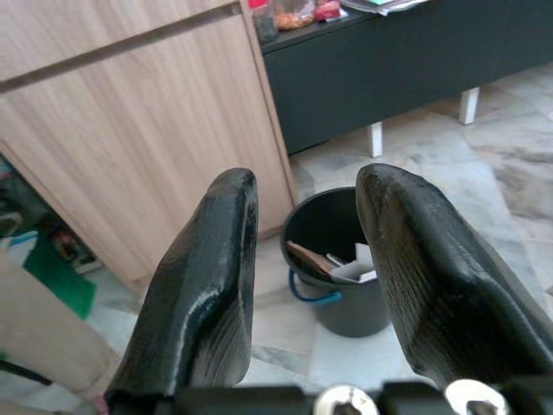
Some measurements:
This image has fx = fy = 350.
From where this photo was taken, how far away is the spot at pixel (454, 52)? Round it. About 106 centimeters.
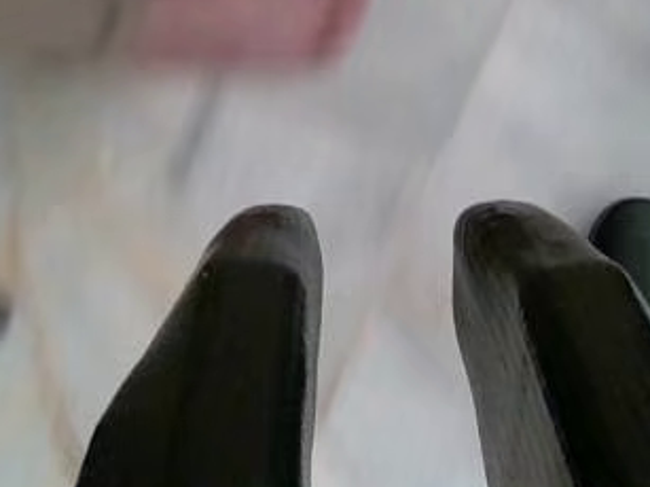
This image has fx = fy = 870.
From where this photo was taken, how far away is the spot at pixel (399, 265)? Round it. About 67 centimeters.
